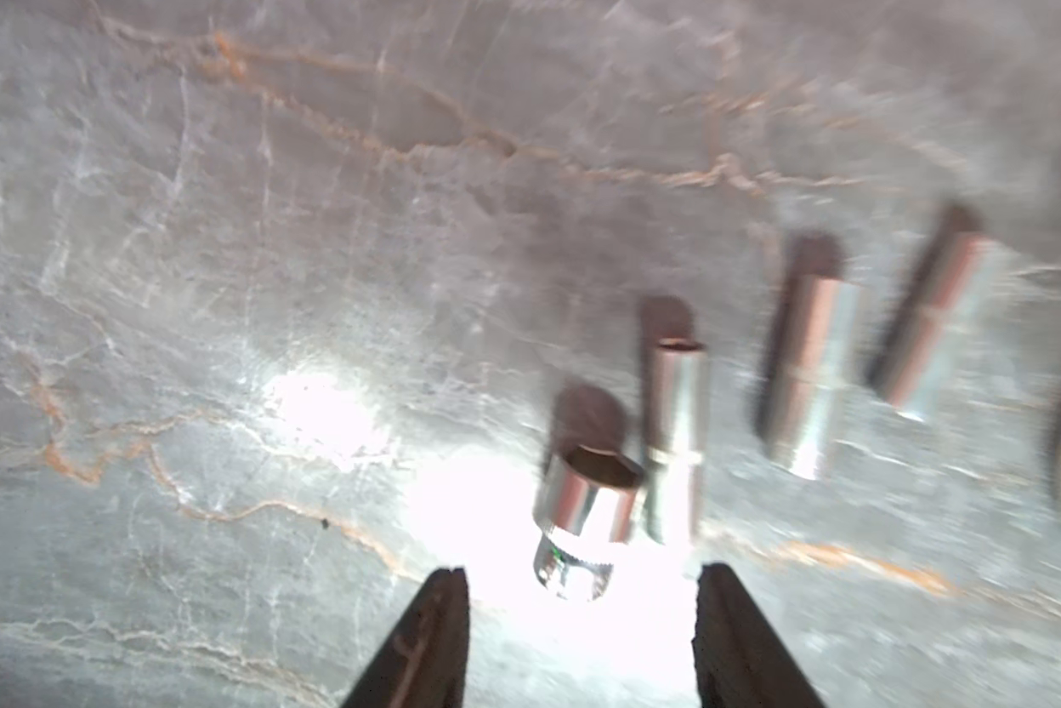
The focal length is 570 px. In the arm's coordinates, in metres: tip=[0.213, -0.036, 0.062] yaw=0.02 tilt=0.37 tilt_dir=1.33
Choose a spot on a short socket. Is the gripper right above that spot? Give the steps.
Short socket: pixel (586, 524)
Where the gripper would land: (560, 460)
Error right in the image: about 0.006 m
Error up in the image: about -0.010 m
Image right, in the arm's axes = (cos(yaw), sin(yaw)) = (cos(0.02), sin(0.02)) = (1.000, 0.020)
Image up, in the arm's axes = (-sin(yaw), cos(yaw)) = (-0.020, 1.000)
Move = error right * image right + error up * image up = 0.006 * (1.000, 0.020) + (-0.010) * (-0.020, 1.000) = (0.006, -0.010) m
Goal = tip + move = (0.213, -0.036) + (0.006, -0.010) = (0.219, -0.046) m
Distance to move = sqrt(0.006^2 + (-0.010)^2) = 0.012 m
Lined up (within 0.02 m)? 0.012 < 0.02, so yes
